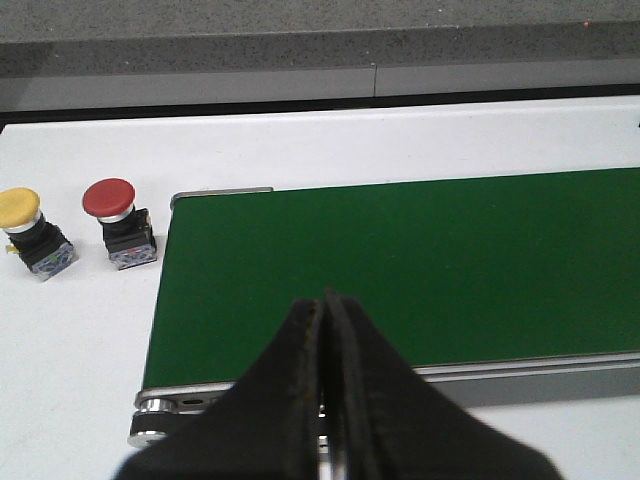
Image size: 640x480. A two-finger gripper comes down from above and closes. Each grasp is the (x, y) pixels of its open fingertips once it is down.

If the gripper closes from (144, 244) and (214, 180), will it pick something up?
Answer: No

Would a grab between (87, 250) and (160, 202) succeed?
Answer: Yes

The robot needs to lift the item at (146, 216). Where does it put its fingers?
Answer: [[83, 225], [157, 217]]

